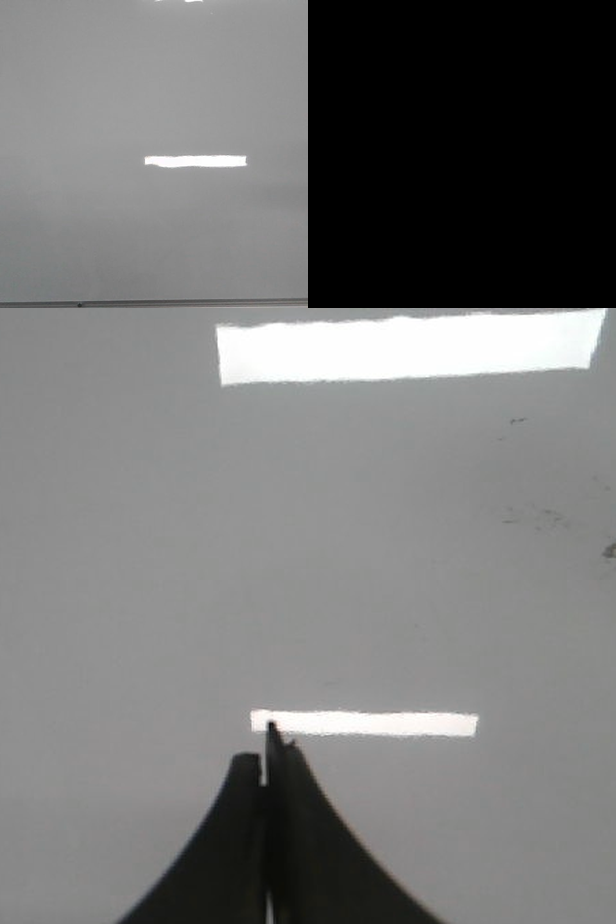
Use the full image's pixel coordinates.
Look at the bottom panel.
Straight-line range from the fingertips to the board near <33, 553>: 29.2 cm.
